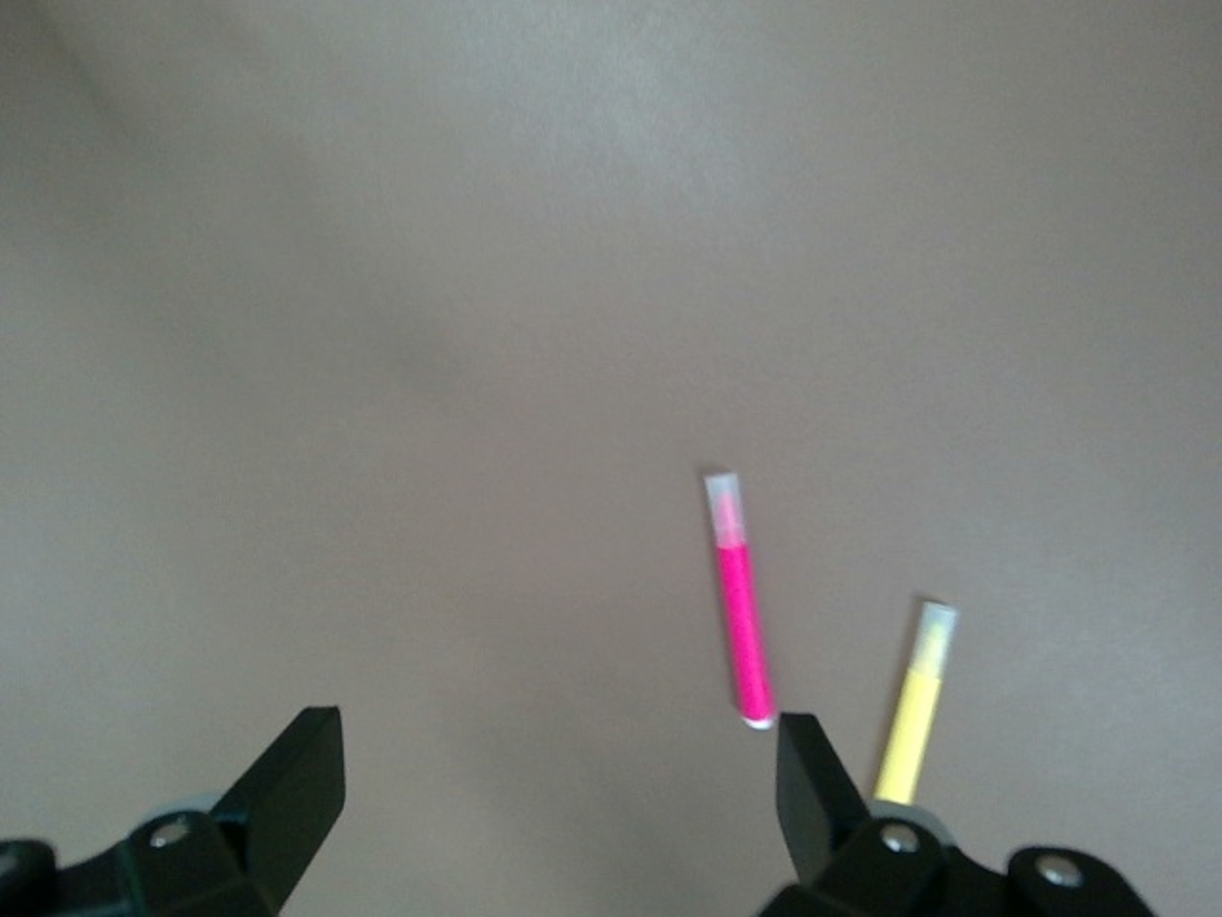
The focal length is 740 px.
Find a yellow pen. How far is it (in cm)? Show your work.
Pixel: (913, 702)
Edges: (891, 803), (941, 603)
Size in the image = √((941 − 891)² + (803 − 603)²) = 206 px
Real size ≈ 10.9 cm
Depth = focal length × real size / size in the image = 740 × 10.9 / 206 = 39.2 cm
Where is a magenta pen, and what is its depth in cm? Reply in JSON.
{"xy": [739, 600], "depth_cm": 37.3}
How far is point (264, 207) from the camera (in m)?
0.372
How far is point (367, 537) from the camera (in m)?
0.390
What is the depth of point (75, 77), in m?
0.372
